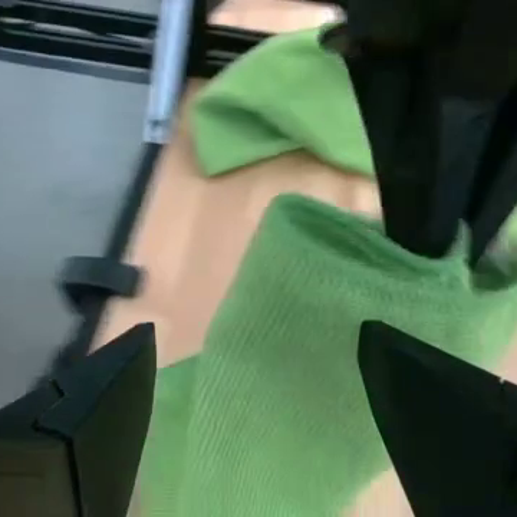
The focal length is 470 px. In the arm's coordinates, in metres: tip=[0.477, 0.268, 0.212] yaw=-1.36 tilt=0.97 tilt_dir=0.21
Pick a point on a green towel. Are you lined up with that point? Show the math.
Green towel: at (275, 108)
Going straight down, the gripper lands at: (248, 389)
Error right in the image ≈ 0.044 m
Error up in the image ≈ 0.294 m
Image right, in the arm's axes = (cos(yaw), sin(yaw)) = (cos(-1.36), sin(-1.36)) = (0.209, -0.978)
Image up, in the arm's axes = (-sin(yaw), cos(yaw)) = (0.978, 0.209)
Move = error right × image right + error up × image up = 0.044 × (0.209, -0.978) + 0.294 × (0.978, 0.209) = (0.297, 0.018) m
New position = tip + move = (0.477, 0.268) + (0.297, 0.018) = (0.774, 0.286) m
Distance to move = √(0.297² + 0.018²) = 0.298 m
Lined up (within 0.02 m)? 0.298 ≥ 0.02, so no
